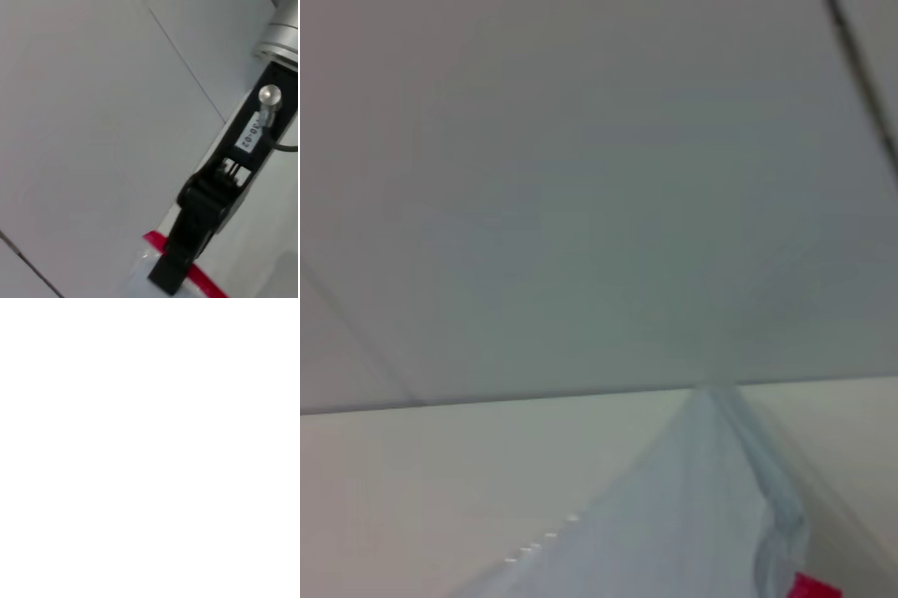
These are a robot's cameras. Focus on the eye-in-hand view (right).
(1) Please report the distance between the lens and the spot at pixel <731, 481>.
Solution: ~34.8 cm
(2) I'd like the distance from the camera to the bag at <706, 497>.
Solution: ~34.8 cm
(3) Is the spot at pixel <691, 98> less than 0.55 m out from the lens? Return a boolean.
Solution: true
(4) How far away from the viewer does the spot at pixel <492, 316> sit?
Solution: ~46.4 cm
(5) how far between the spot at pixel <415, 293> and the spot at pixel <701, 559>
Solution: ~25.7 cm
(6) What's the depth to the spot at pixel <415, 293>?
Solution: ~48.5 cm
